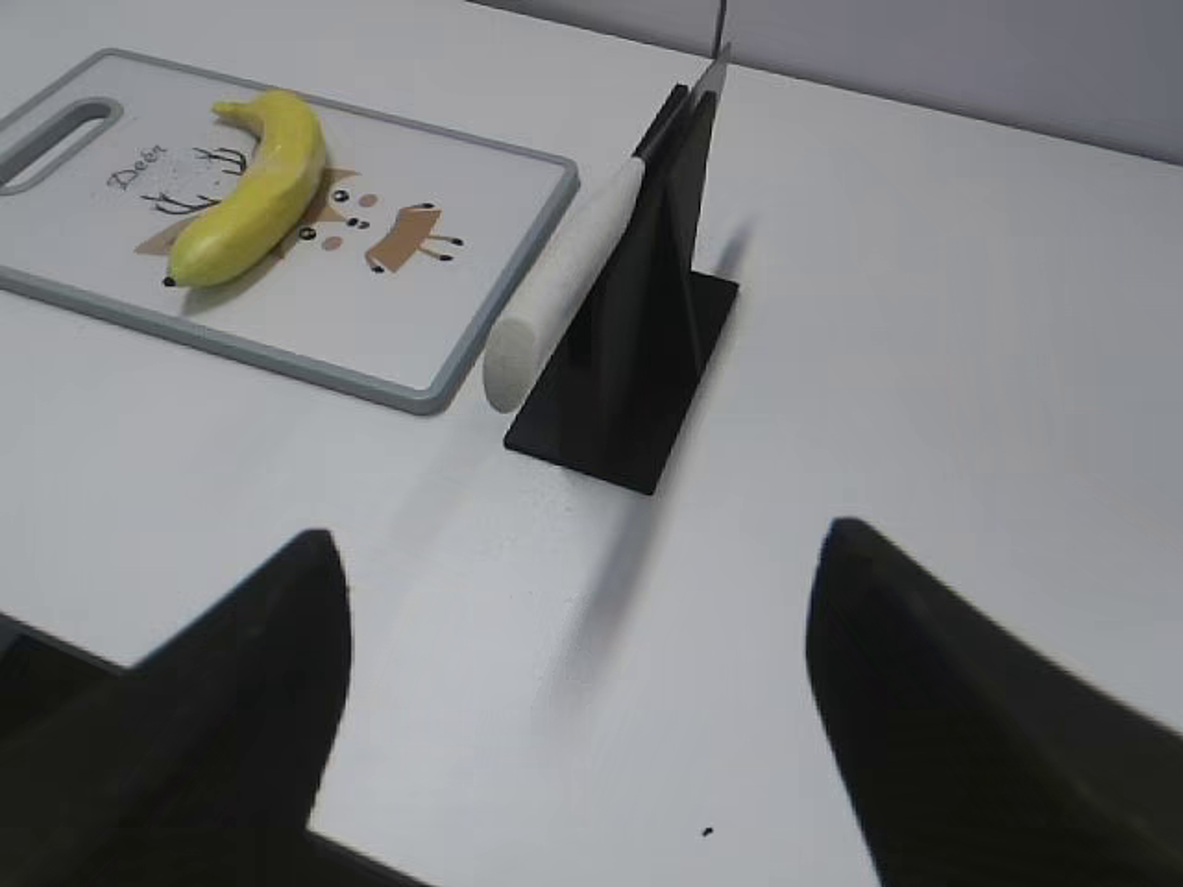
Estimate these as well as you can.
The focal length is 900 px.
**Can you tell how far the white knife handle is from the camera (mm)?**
Its depth is about 284 millimetres.

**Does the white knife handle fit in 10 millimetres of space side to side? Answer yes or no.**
No

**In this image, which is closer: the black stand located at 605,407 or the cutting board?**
That would be the black stand.

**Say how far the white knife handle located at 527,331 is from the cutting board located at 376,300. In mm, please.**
I'd say 235 millimetres.

